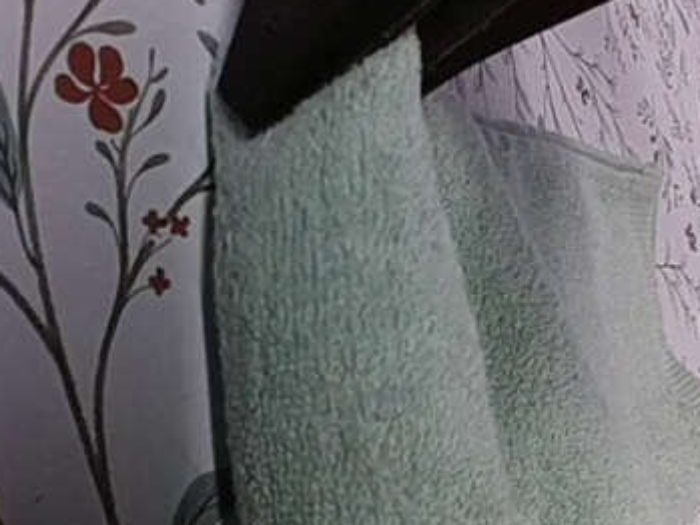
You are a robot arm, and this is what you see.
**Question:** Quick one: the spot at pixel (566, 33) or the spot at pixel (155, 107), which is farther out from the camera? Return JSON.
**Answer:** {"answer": "spot at pixel (566, 33)"}

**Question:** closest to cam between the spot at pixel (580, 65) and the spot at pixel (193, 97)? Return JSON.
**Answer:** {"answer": "spot at pixel (193, 97)"}

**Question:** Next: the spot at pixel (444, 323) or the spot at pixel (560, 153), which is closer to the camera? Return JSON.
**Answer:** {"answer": "spot at pixel (444, 323)"}

